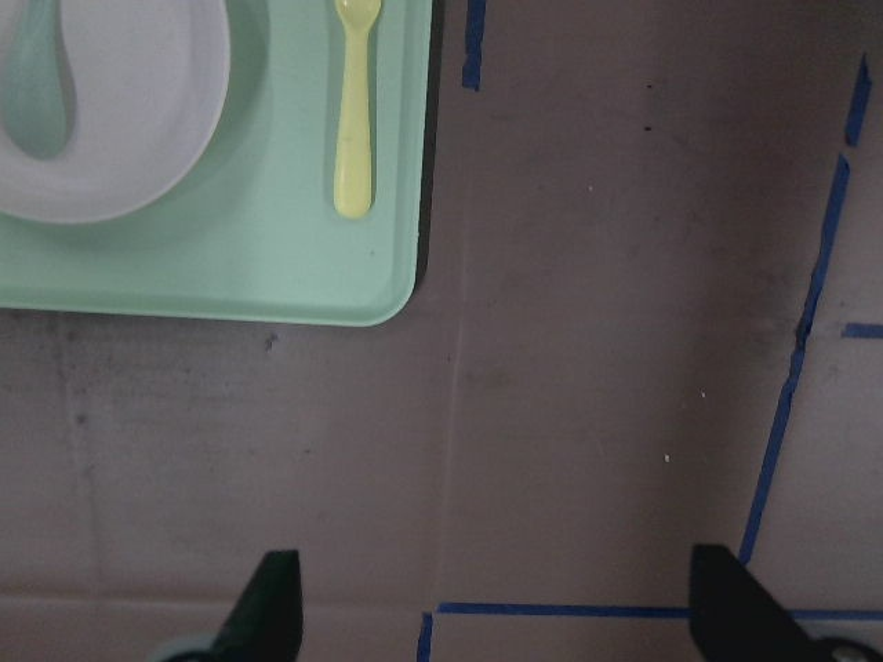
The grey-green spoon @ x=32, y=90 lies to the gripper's left.
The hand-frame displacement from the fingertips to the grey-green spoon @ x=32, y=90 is 24.4 cm to the left, 17.0 cm up and 21.8 cm forward.
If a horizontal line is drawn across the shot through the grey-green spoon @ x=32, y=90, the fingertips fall below it.
